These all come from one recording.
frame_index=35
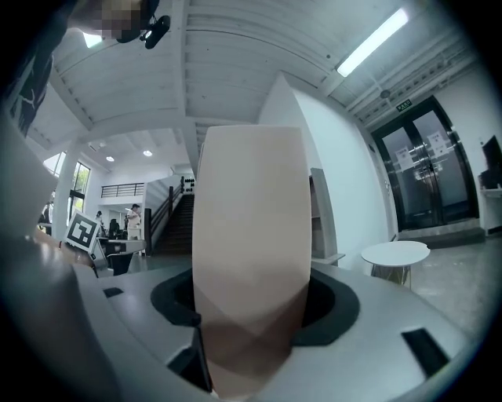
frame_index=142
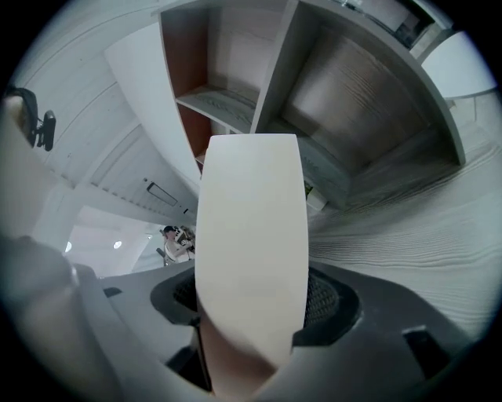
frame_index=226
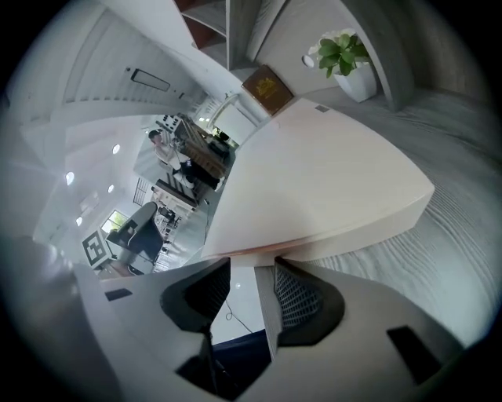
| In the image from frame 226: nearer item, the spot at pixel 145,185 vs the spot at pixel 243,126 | The spot at pixel 243,126. |
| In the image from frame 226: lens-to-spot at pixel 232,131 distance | 111.9 cm. |
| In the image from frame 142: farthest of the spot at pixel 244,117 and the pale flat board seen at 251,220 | The spot at pixel 244,117. |
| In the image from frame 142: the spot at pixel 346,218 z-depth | 21.6 cm. |
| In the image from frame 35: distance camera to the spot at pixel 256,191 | 7.8 cm. |
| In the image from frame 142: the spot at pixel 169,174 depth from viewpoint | 235.0 cm. |
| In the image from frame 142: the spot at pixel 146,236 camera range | 478.5 cm. |
